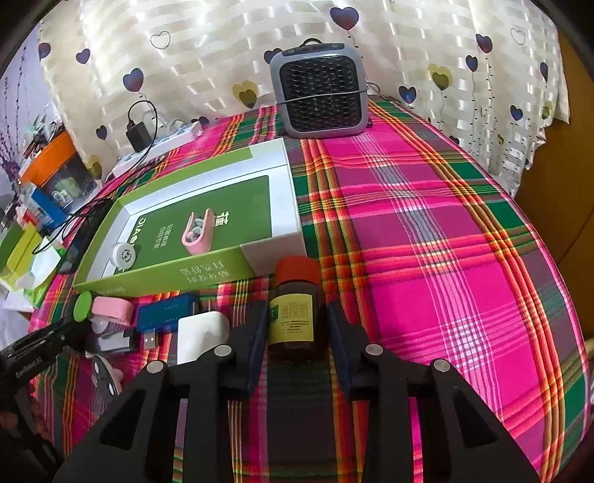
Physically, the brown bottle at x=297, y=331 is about 2 in in length.
